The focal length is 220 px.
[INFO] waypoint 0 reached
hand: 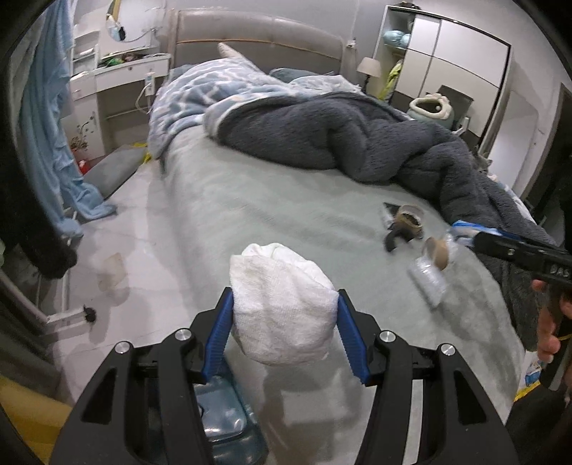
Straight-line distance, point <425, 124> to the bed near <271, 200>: 14.6 inches.
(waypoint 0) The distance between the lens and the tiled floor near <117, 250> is 27.1 inches.
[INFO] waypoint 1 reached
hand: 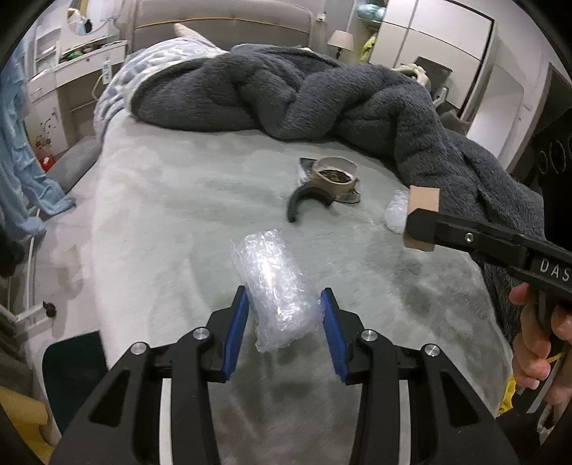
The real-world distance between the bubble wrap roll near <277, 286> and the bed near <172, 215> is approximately 5.4 inches.
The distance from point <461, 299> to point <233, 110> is 15.7 inches.
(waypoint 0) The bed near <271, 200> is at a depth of 12.2 inches.
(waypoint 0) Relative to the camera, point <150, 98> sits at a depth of 38.3 inches.
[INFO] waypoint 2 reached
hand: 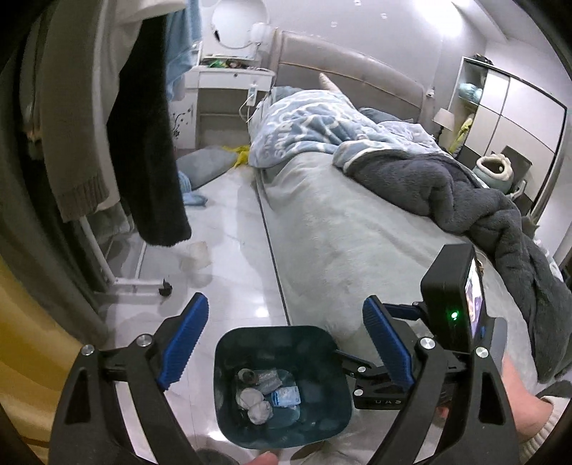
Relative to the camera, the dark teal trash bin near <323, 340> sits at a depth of 15.5 inches.
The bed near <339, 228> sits 16.7 inches from the camera.
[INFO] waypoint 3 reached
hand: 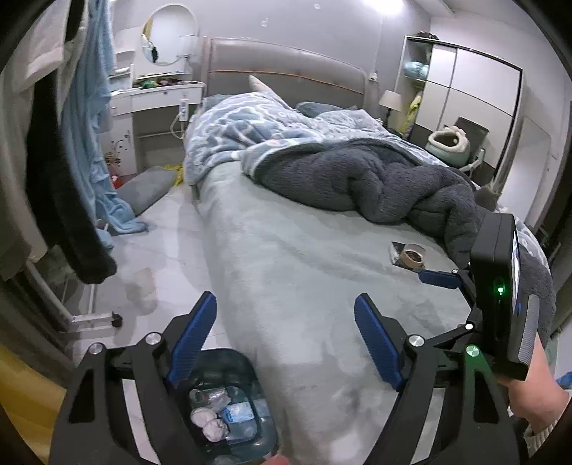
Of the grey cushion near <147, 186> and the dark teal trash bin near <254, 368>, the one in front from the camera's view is the dark teal trash bin.
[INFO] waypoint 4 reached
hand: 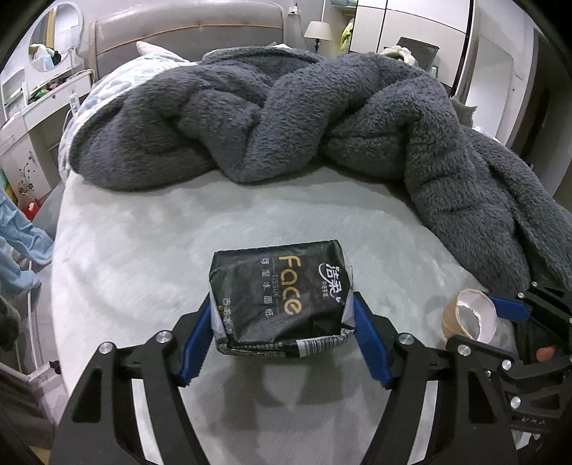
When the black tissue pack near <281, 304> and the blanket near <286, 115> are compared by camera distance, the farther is the blanket.
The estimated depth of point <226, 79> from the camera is 7.9 inches.
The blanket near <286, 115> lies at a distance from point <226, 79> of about 3.6 inches.
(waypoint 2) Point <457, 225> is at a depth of 16.7 inches.
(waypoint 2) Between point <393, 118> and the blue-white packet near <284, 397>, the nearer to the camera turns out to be the blue-white packet near <284, 397>.
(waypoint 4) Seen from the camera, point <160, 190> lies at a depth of 8.9 inches.
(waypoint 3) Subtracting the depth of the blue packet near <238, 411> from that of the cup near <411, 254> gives -3.1 inches.
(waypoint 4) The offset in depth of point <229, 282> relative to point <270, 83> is -6.9 inches.
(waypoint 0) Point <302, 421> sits 5.5 inches from the camera.
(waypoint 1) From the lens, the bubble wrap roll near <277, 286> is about 4.1 inches away.
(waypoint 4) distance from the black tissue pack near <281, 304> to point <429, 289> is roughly 6.1 inches
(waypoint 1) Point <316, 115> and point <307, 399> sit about 13.3 inches from each other.
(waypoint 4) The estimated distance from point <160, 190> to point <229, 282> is 7.6 inches.
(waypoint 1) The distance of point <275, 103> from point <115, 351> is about 13.9 inches.
